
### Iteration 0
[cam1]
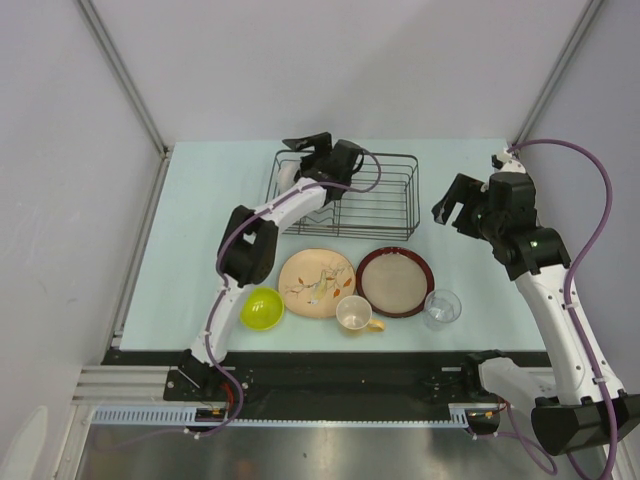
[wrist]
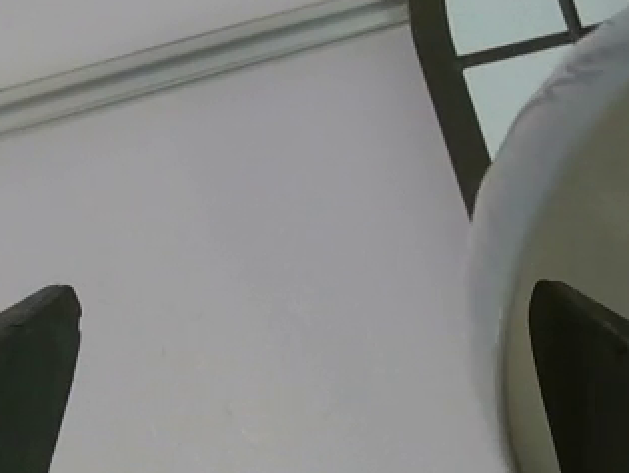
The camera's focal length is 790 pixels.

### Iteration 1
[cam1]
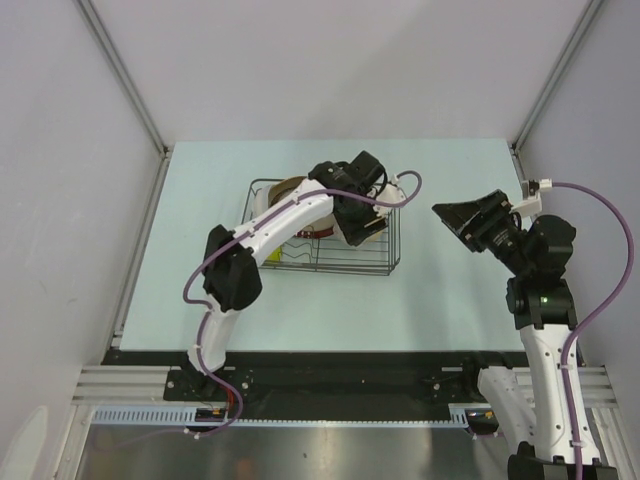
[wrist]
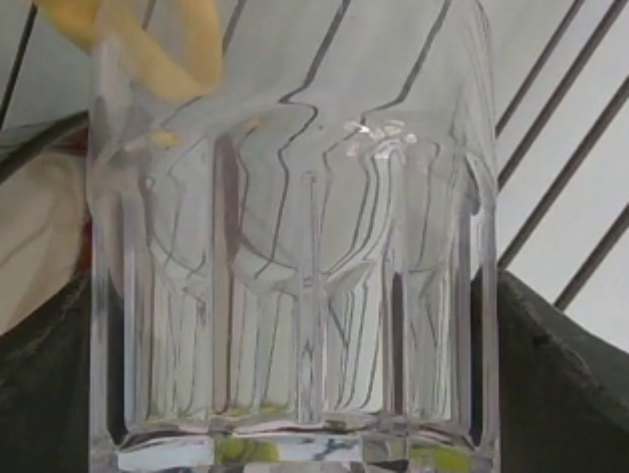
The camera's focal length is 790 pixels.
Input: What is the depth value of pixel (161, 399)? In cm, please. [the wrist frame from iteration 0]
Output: 60.8 centimeters
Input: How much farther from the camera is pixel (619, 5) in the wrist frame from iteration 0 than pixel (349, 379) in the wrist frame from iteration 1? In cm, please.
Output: 19.8 centimeters
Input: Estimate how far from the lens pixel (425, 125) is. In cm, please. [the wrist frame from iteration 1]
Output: 11.4 centimeters
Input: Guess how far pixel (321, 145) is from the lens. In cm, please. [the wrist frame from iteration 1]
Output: 10.7 centimeters
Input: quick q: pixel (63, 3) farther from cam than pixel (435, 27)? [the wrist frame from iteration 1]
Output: yep
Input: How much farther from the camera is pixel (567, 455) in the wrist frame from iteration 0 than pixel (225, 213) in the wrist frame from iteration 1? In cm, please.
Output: 2.3 centimeters
